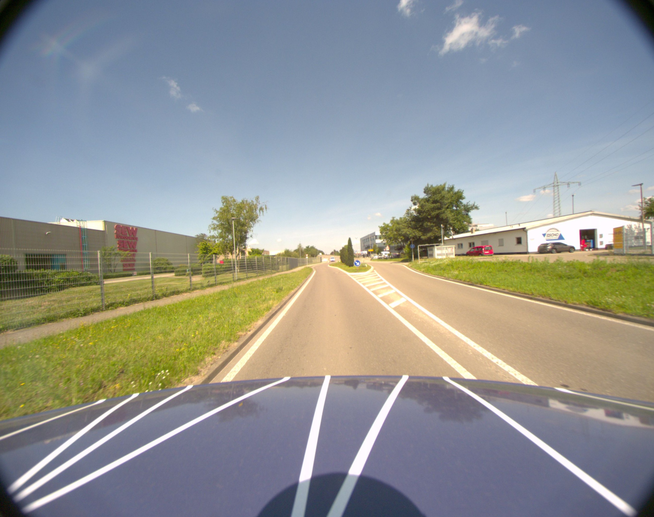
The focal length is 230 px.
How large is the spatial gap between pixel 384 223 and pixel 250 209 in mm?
41556

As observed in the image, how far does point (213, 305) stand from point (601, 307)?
10980 mm

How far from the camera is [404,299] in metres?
8.46

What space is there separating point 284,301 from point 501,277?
30.6ft

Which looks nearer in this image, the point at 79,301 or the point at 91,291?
the point at 79,301

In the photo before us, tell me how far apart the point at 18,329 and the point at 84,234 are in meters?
54.6

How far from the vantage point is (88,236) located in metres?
44.6

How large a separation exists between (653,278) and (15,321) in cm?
1675

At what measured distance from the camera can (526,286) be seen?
8055 millimetres

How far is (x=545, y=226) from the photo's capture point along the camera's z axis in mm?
35182

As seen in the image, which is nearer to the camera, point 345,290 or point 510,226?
point 345,290

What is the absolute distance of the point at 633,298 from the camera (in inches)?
213

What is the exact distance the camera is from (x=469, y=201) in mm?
39771

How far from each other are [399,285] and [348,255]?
66.7ft

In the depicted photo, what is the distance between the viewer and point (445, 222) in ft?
115

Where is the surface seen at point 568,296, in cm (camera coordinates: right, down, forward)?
(659, 98, 631)

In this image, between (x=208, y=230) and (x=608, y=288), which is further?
(x=208, y=230)

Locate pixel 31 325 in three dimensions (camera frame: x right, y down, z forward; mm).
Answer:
(-8112, 1749, 6285)

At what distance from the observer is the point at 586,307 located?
5.58 meters

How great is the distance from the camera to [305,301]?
9421 mm

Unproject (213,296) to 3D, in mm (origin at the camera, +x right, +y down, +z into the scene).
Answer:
(-4950, 1540, 9866)

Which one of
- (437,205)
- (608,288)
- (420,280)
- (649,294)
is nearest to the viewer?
(649,294)

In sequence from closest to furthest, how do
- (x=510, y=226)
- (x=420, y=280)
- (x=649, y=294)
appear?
1. (x=649, y=294)
2. (x=420, y=280)
3. (x=510, y=226)
